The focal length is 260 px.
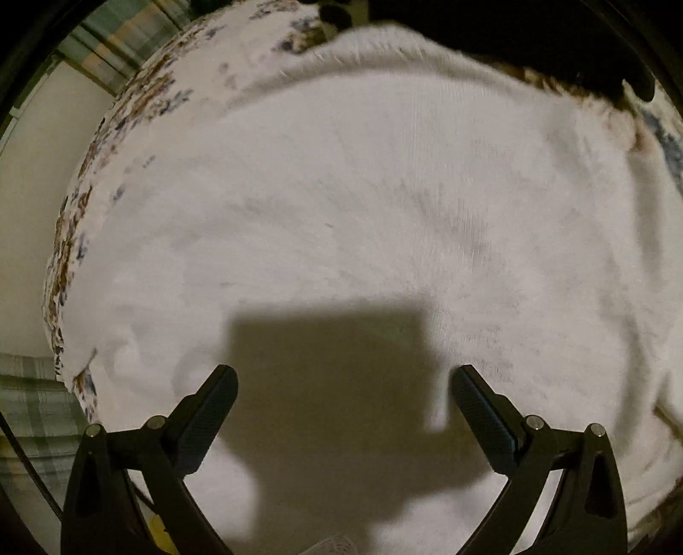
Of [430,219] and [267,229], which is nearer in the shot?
[430,219]

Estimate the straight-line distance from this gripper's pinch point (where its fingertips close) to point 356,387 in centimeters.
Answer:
2.4

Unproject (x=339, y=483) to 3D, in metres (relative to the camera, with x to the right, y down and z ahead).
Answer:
(-0.003, 0.123, 0.135)

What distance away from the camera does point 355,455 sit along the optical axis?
13.6 cm

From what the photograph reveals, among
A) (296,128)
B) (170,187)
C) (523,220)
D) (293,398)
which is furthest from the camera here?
(170,187)

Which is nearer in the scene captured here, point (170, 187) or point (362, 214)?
point (362, 214)

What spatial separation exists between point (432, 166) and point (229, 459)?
25.9cm

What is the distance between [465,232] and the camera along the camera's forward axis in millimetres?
137

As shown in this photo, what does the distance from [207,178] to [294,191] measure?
0.351ft

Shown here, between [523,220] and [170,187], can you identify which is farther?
[170,187]

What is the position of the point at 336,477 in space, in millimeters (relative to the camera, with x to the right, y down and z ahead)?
(-5, 118, 136)

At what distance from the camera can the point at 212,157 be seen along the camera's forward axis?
0.707 feet

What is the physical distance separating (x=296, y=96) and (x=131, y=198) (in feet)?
0.894

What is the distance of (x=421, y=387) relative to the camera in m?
0.132

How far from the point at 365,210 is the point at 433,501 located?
19.0cm

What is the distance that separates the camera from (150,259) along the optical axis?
21.0cm

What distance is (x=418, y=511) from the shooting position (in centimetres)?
11.8

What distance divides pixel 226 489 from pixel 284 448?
0.088 metres

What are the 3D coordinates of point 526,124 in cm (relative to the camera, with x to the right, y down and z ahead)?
(13.4, -12.4, 12.8)

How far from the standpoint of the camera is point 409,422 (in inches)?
5.15

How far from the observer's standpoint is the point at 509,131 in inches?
5.20

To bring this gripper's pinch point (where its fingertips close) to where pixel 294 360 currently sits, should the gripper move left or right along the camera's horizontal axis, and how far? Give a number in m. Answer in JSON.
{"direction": "left", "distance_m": 0.030}

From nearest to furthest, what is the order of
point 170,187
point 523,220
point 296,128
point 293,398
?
point 523,220
point 293,398
point 296,128
point 170,187

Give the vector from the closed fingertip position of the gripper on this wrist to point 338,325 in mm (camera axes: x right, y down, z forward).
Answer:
(-3, -16, 21)

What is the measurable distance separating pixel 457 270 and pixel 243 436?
0.593 ft

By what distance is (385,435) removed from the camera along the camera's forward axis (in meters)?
0.133

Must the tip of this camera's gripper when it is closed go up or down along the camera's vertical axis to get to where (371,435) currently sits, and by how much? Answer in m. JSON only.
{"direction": "down", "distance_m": 0.048}
